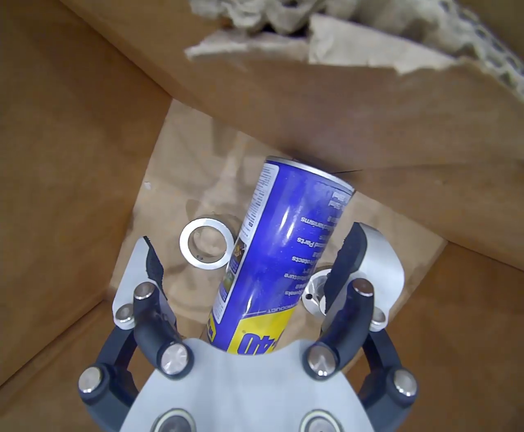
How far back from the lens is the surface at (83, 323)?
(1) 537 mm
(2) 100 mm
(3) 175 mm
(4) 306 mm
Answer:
3
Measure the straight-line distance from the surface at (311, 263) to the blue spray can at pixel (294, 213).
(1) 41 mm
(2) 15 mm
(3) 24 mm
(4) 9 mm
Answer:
1
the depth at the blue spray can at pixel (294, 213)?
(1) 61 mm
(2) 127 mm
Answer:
2
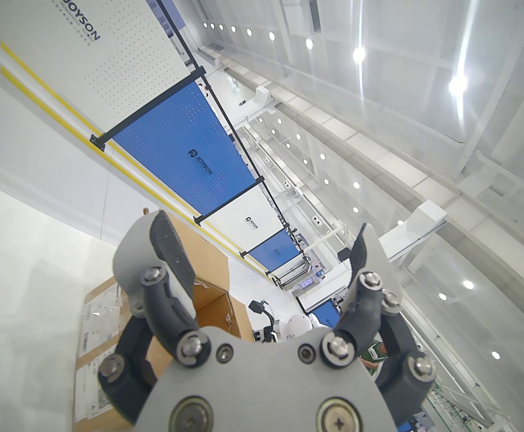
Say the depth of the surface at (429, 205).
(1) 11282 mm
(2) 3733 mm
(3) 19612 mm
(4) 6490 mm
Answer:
2
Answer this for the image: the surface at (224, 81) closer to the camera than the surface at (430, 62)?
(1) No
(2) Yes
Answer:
1
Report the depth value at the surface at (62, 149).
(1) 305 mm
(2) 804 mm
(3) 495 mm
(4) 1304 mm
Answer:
4
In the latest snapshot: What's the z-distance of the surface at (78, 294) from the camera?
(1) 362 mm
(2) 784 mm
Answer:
1
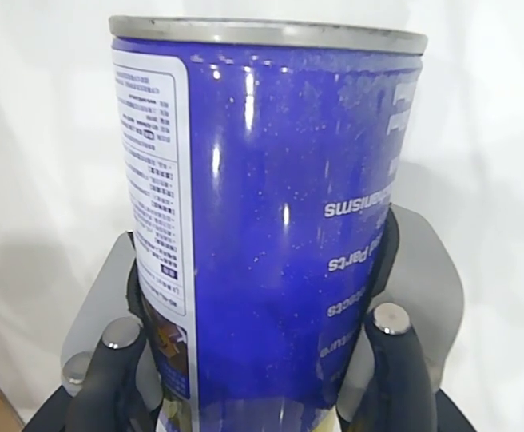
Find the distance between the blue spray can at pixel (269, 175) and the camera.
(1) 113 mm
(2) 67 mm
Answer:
2
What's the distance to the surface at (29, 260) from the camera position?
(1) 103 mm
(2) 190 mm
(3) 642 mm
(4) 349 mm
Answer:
2
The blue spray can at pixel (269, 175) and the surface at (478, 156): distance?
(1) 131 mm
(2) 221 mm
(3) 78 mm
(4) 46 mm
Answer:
3
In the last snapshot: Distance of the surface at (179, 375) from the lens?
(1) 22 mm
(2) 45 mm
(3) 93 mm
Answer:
3
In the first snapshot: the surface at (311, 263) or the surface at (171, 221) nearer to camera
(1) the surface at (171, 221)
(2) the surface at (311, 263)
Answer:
2
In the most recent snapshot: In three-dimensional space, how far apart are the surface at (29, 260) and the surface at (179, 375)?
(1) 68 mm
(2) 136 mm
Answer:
2
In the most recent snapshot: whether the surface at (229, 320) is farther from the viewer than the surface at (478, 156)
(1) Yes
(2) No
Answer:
2
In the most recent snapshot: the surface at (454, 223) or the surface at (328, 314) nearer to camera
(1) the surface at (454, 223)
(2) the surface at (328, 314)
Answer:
2
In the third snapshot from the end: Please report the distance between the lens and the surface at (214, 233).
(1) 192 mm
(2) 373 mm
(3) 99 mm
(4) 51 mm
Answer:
1
